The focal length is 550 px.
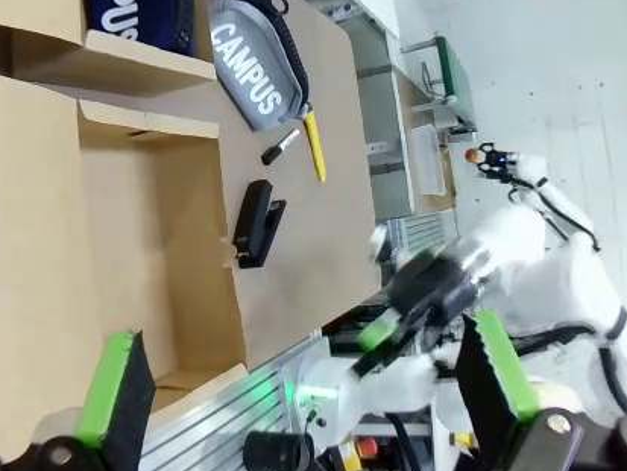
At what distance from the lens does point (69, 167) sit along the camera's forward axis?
1.064ft

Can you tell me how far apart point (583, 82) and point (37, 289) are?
407.9cm

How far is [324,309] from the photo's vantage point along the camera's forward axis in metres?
0.923

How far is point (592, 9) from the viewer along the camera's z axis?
11.375ft

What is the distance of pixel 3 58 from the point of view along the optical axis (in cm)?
37.4

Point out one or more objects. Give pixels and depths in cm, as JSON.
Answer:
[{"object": "stapler", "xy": [255, 225], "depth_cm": 68.3}]

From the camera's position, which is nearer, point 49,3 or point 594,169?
point 49,3

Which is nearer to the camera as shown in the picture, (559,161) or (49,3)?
(49,3)

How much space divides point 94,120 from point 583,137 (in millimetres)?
3943

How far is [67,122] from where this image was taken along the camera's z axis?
32.6cm

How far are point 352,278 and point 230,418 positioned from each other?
359 mm

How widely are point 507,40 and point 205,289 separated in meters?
3.851

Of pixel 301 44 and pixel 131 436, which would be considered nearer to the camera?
pixel 131 436

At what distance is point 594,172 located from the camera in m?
3.621

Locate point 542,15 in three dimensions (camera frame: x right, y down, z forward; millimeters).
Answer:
(1721, -1583, 3611)

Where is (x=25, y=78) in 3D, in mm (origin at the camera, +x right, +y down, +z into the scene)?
(-232, -125, 389)

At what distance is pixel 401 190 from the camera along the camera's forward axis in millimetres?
2404

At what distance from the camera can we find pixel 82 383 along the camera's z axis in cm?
30.9
